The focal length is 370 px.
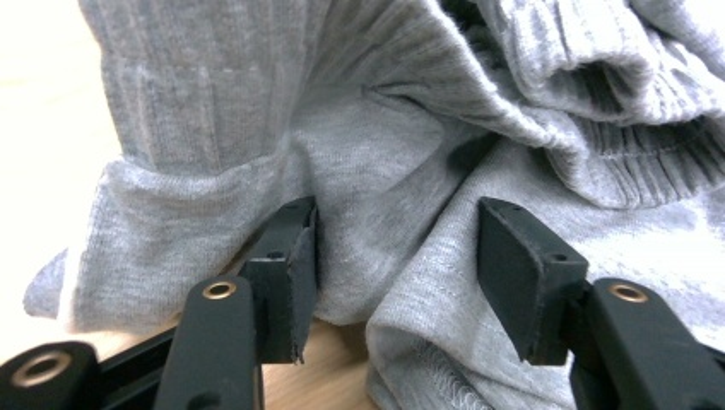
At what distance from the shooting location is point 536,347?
0.239 ft

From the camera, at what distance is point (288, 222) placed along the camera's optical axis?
87 millimetres

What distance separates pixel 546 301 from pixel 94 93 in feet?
0.599

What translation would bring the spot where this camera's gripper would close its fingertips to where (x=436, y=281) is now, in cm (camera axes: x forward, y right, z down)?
(-1.9, 0.9, 1.3)

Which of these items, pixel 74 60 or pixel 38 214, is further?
pixel 74 60

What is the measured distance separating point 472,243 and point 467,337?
0.025 meters

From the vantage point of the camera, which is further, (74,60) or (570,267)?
(74,60)

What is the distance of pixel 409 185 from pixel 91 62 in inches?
6.09

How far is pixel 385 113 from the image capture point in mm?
104

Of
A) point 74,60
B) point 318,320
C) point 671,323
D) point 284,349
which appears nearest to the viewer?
point 671,323

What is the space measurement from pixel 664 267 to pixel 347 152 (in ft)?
0.331

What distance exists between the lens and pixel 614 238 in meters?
0.116

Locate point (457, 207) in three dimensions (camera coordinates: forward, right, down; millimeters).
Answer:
(109, 28, 1)

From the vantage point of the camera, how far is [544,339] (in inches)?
2.88

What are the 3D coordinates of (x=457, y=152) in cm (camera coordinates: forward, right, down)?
(12.3, 3.2, -1.7)

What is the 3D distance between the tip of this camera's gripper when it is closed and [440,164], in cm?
2.5

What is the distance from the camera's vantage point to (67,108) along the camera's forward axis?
0.492 feet

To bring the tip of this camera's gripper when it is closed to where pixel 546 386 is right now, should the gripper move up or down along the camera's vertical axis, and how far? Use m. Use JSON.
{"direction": "down", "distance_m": 0.036}

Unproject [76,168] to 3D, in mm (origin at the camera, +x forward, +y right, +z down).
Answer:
(137, -106, -13)

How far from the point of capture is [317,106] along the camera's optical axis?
0.099 meters

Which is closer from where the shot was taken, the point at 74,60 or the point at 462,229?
the point at 462,229

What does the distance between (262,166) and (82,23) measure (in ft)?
0.523

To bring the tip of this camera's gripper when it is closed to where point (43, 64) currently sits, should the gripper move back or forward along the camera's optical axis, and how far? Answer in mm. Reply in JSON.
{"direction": "forward", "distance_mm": 48}

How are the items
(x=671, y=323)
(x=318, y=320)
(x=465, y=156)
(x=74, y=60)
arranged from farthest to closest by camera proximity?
(x=74, y=60)
(x=465, y=156)
(x=318, y=320)
(x=671, y=323)

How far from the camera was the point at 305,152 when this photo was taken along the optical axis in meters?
0.098

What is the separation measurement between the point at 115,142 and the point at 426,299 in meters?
0.133

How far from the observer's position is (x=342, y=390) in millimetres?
108
